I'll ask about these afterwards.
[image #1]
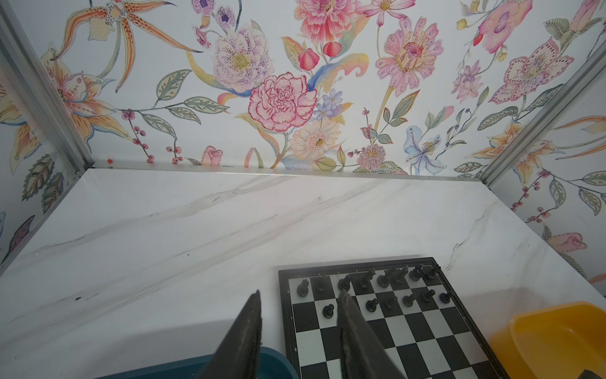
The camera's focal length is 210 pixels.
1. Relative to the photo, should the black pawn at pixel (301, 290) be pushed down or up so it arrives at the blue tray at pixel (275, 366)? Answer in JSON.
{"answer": "down"}
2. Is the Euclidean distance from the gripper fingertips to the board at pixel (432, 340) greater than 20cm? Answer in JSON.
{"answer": true}
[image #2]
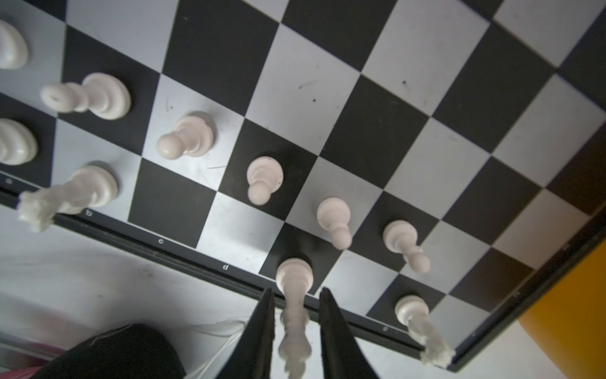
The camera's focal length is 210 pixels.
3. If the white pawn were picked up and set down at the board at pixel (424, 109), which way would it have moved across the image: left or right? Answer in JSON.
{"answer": "right"}
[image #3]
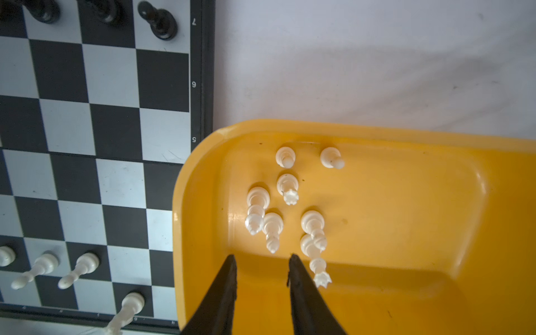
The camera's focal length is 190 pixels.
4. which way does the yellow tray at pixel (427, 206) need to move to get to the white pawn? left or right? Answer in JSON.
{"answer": "left"}
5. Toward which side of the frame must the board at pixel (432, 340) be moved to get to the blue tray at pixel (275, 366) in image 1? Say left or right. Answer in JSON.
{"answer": "left"}
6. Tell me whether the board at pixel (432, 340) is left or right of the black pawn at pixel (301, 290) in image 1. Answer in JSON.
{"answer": "right"}
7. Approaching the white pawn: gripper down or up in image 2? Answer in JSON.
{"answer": "up"}
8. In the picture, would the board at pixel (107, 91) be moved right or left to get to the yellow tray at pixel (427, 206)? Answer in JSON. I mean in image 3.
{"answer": "right"}
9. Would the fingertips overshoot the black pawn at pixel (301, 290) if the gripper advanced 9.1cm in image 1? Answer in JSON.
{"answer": false}
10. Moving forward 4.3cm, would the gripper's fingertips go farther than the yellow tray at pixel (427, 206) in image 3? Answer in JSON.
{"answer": false}
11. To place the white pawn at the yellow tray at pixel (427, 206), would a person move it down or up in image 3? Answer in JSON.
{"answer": "up"}
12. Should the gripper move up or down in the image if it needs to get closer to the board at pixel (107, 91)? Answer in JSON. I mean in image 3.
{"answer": "up"}
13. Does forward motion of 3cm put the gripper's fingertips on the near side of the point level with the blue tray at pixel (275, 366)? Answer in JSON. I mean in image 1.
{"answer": true}
